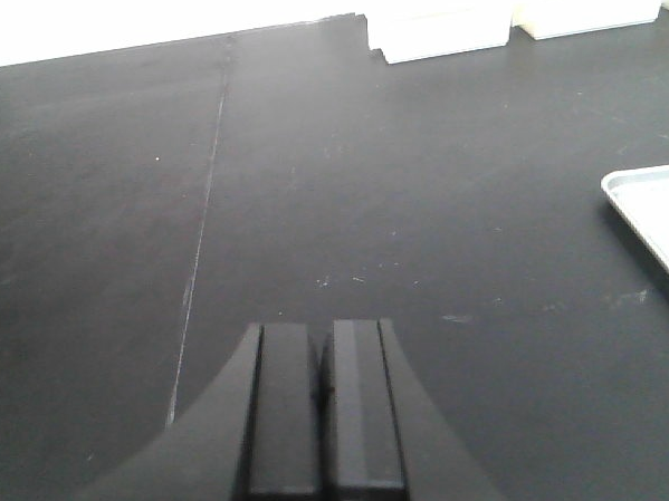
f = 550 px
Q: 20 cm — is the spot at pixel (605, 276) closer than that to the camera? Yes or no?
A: No
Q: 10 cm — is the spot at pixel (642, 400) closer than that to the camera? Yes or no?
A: No
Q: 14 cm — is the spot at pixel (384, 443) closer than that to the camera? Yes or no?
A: Yes
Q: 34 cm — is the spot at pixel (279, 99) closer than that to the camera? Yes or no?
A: No
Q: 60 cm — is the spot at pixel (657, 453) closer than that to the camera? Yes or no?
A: Yes
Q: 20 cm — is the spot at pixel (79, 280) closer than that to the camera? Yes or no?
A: No
